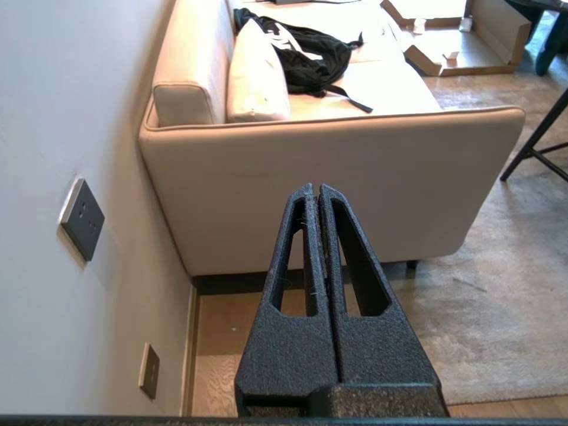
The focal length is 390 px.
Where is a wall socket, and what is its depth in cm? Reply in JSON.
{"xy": [149, 360], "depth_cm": 77.1}
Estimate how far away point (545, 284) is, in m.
1.303
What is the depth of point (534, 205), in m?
1.539
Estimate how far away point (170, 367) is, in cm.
94.1
